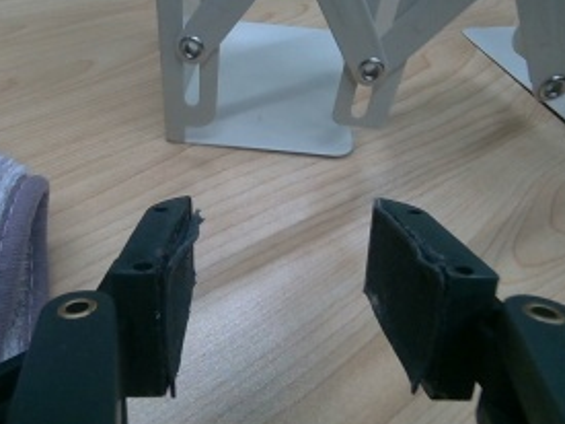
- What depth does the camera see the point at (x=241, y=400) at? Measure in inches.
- 5.0 inches
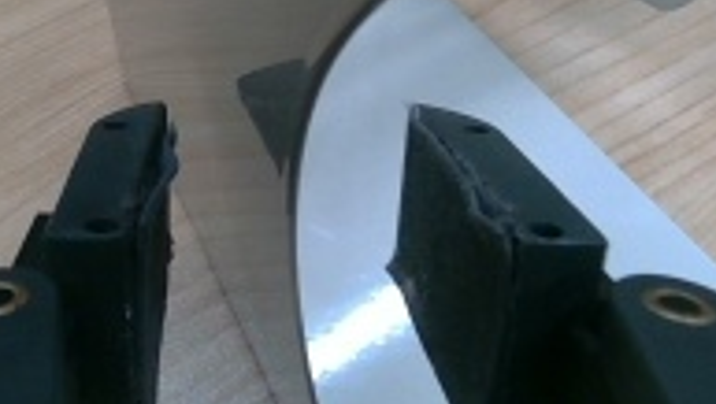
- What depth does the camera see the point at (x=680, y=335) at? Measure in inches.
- 2.8 inches
